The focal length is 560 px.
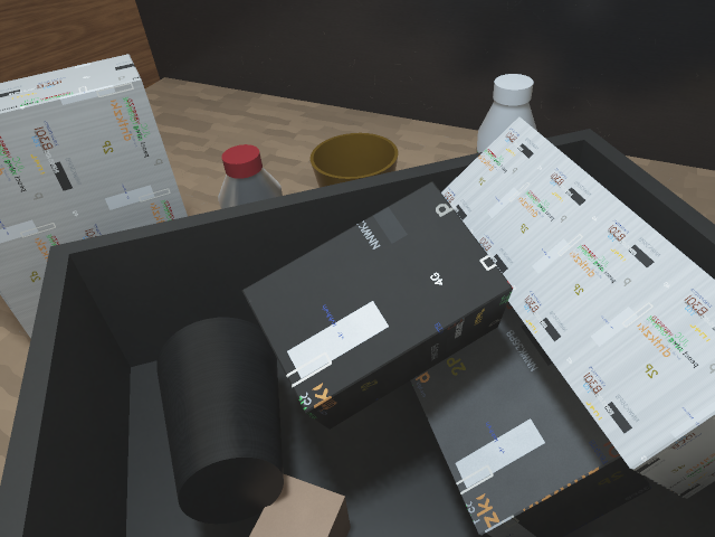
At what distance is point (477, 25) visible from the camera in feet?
1.99

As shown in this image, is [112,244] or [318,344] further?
[112,244]

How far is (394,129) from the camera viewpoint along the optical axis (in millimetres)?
703

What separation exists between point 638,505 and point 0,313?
1.722 feet

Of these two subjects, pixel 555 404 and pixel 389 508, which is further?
pixel 389 508

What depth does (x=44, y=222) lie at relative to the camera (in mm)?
389

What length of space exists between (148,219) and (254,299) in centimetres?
18.1

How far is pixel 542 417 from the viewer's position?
289mm

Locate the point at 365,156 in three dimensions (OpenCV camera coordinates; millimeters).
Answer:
(8, -111, 551)

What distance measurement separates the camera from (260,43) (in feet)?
2.48

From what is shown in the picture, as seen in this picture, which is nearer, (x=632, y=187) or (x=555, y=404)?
(x=555, y=404)

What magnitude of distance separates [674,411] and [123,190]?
0.36 metres

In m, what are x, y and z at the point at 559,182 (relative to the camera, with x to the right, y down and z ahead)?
(0.110, -0.047, 0.306)

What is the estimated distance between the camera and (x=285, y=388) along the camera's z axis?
41.4 cm

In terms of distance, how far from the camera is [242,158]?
0.44 meters

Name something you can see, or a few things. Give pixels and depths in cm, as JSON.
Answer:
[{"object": "cup", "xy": [222, 418], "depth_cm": 29.5}, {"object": "box", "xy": [601, 302], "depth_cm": 25.9}]

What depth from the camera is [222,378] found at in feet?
1.03

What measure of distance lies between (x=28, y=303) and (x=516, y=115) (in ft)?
1.32
